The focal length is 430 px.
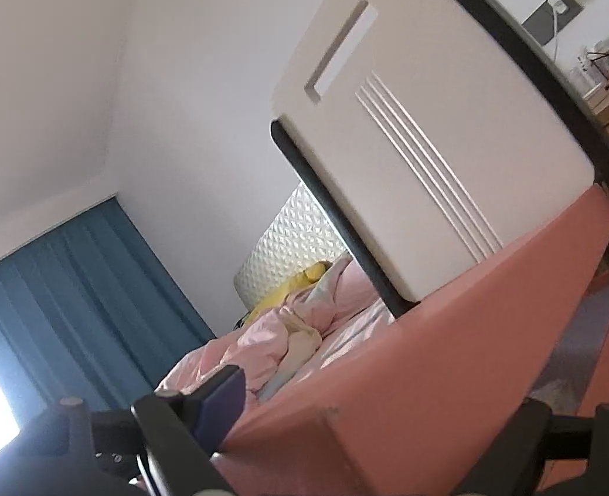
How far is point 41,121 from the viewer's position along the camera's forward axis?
226.3 cm

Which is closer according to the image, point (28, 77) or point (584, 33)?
point (584, 33)

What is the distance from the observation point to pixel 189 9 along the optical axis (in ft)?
6.012

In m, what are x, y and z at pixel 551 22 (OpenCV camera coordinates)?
(0.631, -0.608, 0.904)

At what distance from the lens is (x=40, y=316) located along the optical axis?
2.654 meters

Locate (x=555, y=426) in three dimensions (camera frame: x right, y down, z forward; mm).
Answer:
(55, 39, 79)

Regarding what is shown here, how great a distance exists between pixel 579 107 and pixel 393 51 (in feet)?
0.633

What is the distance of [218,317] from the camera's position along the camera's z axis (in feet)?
9.923

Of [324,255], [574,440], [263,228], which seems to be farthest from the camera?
[263,228]

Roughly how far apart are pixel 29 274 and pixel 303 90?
301.9 centimetres

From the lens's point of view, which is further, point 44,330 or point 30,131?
point 44,330

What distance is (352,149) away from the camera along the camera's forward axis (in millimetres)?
494

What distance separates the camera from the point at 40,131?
231.3 centimetres

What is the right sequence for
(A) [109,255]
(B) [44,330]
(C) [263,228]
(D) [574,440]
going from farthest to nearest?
1. (A) [109,255]
2. (B) [44,330]
3. (C) [263,228]
4. (D) [574,440]

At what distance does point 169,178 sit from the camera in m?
2.629

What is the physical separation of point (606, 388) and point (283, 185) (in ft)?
5.895

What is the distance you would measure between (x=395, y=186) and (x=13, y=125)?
8.313ft

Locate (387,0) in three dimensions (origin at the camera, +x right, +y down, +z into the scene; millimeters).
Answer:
(77, -246, 377)

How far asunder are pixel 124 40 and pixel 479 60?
2.518m

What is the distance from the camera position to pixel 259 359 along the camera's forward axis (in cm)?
96.7

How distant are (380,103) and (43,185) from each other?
302.2cm

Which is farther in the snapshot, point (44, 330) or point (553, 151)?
point (44, 330)

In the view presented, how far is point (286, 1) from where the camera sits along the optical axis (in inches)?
57.72
